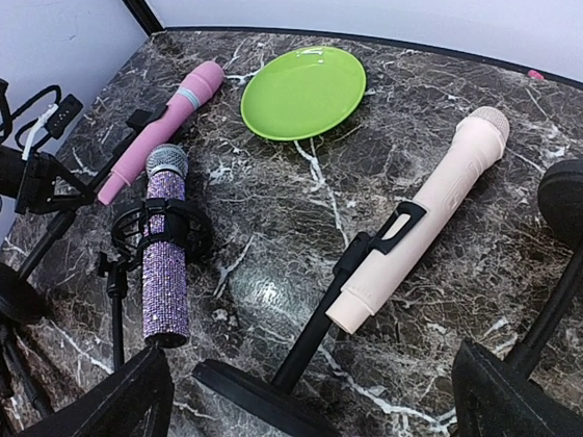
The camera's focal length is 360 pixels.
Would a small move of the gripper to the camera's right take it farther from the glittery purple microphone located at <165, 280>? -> yes
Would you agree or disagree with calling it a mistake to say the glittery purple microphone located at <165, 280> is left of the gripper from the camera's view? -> disagree
